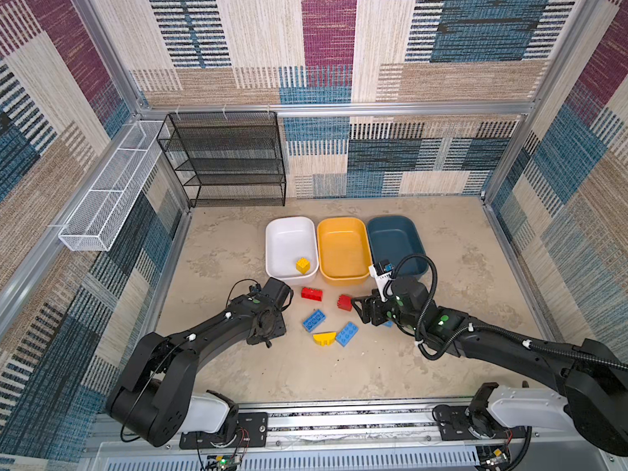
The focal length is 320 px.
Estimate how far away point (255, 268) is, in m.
1.04
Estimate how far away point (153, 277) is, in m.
1.04
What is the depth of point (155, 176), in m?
1.06
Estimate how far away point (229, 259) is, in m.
1.06
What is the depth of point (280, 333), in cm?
80.9
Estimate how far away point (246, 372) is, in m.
0.84
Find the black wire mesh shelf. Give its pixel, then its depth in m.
(220, 158), 1.122 m
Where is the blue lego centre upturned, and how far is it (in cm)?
(315, 319), 90.8 cm
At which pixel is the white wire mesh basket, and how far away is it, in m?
(142, 146), 0.912 m
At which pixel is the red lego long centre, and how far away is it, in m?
(306, 292), 0.954 m
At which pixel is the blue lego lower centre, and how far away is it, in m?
(349, 331), 0.887 m
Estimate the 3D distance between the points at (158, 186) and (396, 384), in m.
0.97
